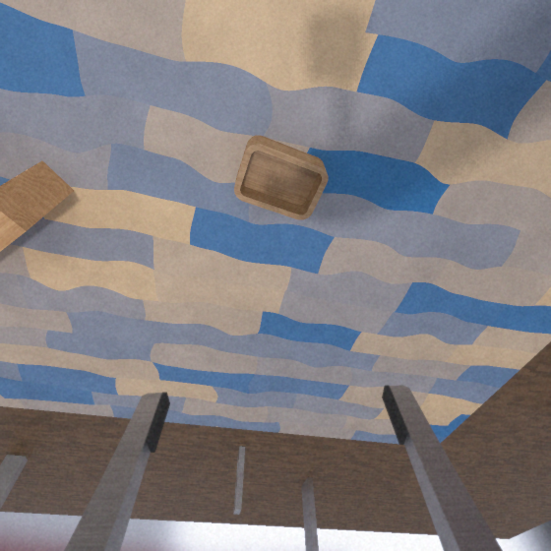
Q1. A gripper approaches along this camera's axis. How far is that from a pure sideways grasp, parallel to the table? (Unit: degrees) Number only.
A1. 52

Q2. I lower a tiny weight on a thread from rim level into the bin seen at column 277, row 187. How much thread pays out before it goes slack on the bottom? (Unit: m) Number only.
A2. 0.025

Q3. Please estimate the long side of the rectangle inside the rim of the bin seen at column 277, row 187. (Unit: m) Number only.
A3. 0.076

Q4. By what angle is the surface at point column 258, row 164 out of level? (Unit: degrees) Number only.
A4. 0

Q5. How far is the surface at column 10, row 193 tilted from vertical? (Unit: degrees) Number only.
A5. 0

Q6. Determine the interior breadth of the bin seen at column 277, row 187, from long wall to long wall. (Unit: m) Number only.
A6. 0.050

